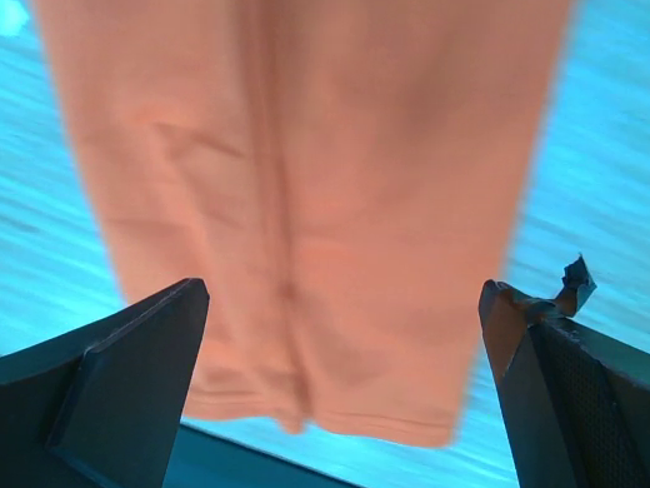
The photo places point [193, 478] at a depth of 365 mm.
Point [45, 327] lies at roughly 309 mm from the camera.
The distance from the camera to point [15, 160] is 250 mm.
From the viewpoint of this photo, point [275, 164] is 231 mm away.
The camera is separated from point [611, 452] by 76 mm.
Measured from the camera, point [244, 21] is 200 mm away.
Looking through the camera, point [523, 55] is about 191 mm away.
